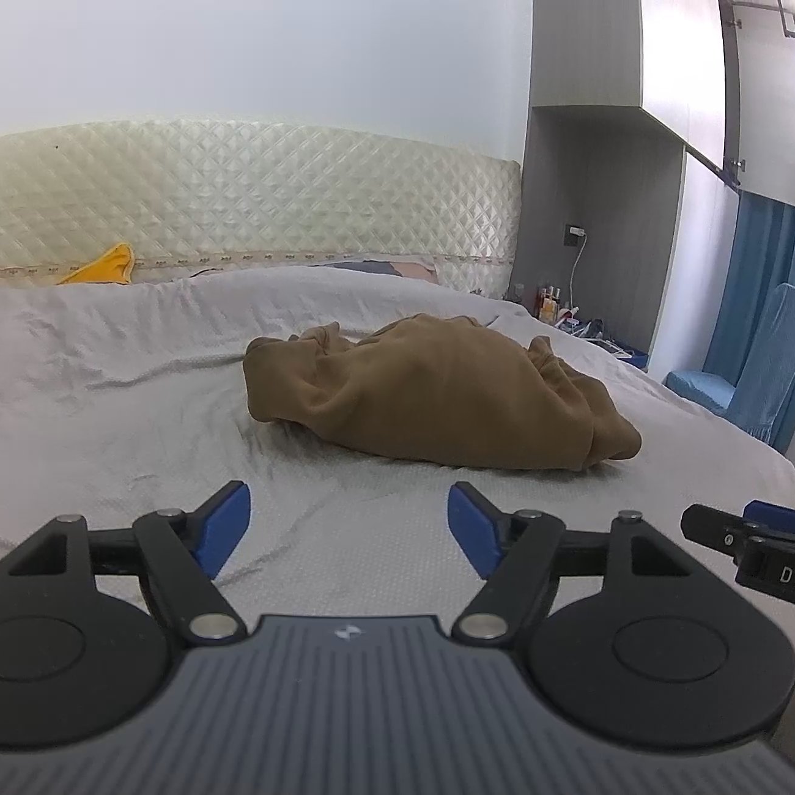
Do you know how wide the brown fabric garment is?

The breadth of the brown fabric garment is about 19.4 centimetres.

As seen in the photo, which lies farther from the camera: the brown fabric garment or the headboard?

Comparing how far the brown fabric garment and the headboard are from the camera, the farther is the headboard.

